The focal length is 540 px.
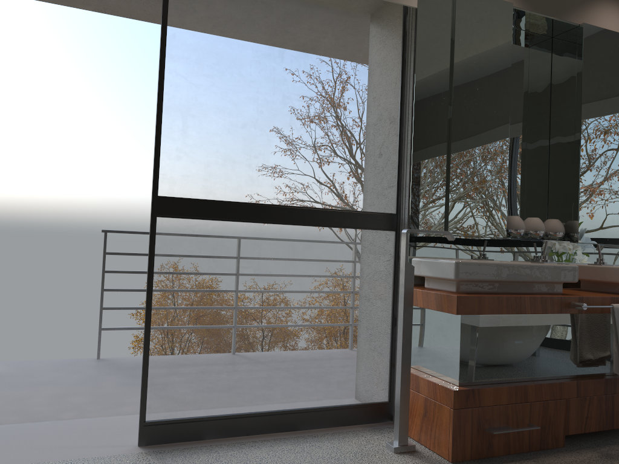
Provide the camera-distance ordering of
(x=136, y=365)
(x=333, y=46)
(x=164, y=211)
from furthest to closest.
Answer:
(x=333, y=46) > (x=136, y=365) > (x=164, y=211)

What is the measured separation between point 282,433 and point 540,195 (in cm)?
215

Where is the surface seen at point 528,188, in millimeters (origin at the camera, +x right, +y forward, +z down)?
(1370, 3352, -237)

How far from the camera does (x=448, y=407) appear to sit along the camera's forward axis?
7.56 ft

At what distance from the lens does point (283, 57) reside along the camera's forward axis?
486cm

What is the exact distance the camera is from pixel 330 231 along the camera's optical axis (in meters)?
4.80

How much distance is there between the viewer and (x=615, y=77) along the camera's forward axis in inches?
131

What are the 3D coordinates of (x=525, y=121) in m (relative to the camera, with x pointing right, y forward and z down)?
(1.35, 3.35, -0.66)

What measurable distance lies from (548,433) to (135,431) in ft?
6.26

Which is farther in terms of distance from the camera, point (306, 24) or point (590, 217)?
point (306, 24)

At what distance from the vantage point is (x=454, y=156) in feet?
9.34

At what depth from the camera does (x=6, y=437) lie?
233 cm

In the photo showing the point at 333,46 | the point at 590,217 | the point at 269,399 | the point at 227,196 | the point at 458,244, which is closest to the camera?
the point at 458,244

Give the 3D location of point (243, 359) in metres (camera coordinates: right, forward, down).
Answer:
(-0.96, 7.85, 1.95)

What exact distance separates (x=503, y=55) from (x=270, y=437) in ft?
7.75

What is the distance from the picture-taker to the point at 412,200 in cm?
276

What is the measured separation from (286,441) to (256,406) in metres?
4.50

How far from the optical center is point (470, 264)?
7.86 feet

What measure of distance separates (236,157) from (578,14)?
114 inches

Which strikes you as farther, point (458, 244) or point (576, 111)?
point (576, 111)

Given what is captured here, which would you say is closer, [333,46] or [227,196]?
[227,196]

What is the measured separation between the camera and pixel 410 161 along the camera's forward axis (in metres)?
2.78

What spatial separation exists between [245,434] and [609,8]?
10.9 ft
